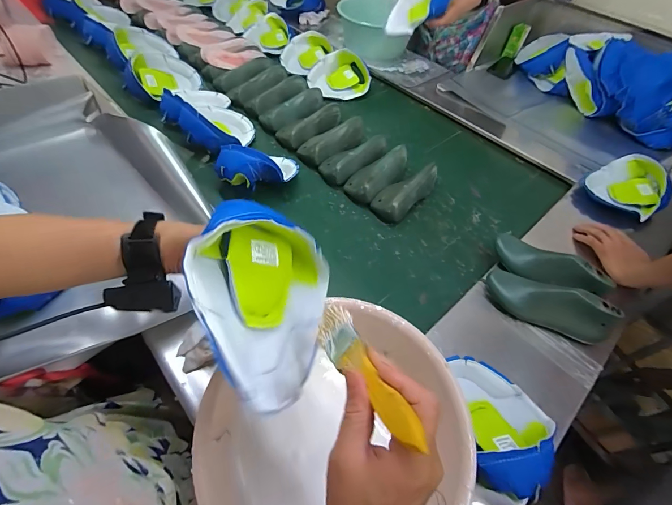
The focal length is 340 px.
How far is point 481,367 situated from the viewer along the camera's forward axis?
549 millimetres

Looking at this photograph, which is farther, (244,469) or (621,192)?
(621,192)

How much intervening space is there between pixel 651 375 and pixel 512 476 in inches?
38.34

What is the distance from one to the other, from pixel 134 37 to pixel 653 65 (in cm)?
163.8

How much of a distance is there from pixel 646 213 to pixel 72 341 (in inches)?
49.06

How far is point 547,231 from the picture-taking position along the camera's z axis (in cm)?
78.9

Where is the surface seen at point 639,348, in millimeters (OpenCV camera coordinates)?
(792, 250, 875)

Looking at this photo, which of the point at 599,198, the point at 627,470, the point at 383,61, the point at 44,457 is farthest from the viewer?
the point at 383,61

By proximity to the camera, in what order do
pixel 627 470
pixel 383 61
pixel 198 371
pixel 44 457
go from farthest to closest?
pixel 383 61 → pixel 627 470 → pixel 198 371 → pixel 44 457

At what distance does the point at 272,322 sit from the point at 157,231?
16.0 centimetres

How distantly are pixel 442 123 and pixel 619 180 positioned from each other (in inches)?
20.12

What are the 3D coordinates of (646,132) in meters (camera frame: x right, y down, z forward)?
(0.944, -0.366, 1.021)

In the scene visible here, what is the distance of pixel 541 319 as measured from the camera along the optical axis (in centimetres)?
62.0

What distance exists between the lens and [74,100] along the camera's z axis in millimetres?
808

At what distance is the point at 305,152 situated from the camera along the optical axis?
0.909m

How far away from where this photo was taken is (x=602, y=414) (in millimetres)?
981

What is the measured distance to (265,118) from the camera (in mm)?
970

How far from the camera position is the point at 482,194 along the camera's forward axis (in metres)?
0.885

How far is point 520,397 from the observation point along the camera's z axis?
525 millimetres

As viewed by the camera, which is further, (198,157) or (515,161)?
(515,161)

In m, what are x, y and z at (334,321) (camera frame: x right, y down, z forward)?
(-0.002, 0.065, 0.317)

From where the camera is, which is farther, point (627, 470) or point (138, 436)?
point (627, 470)

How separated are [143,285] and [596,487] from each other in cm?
135.8
